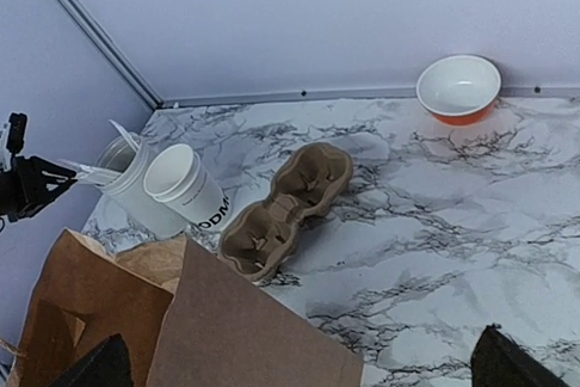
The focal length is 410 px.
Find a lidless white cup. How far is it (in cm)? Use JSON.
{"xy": [177, 180], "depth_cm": 55.3}
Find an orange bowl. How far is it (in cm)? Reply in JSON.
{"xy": [457, 88], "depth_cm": 55.3}
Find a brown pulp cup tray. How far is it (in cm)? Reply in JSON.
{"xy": [258, 240], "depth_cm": 55.6}
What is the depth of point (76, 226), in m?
0.823
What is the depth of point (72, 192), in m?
0.814
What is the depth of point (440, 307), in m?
0.407
